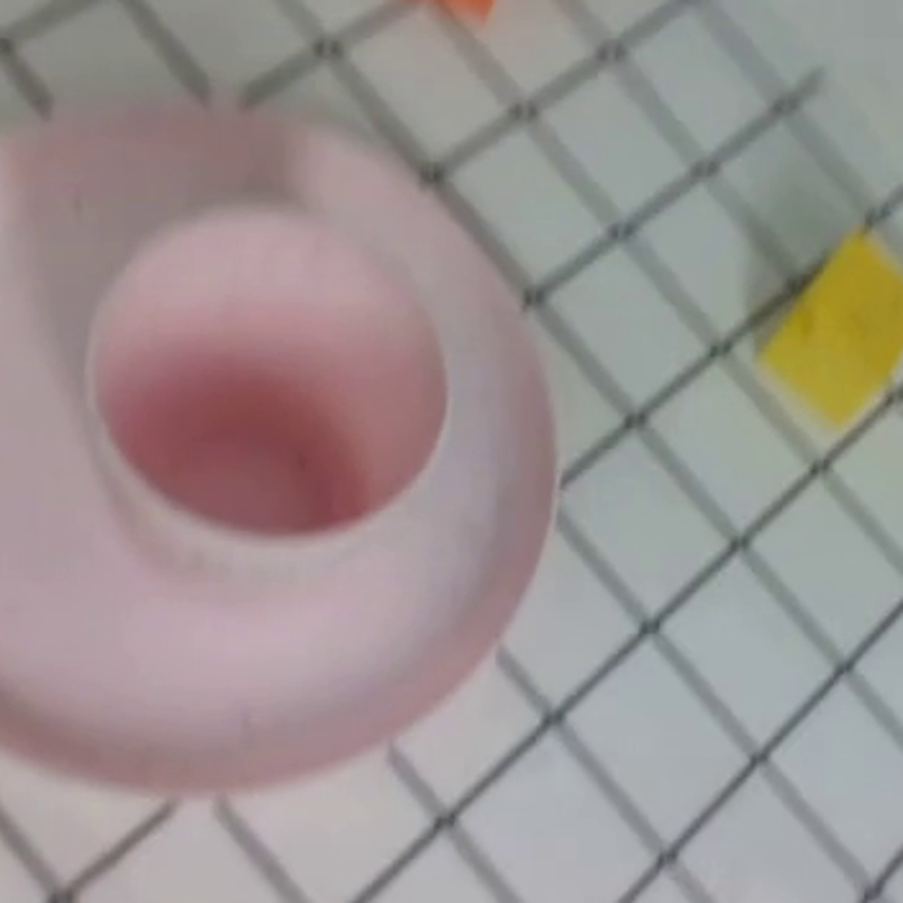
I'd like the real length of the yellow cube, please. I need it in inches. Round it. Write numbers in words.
two inches
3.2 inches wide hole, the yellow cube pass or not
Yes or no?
yes
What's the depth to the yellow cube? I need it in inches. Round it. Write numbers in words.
nineteen inches
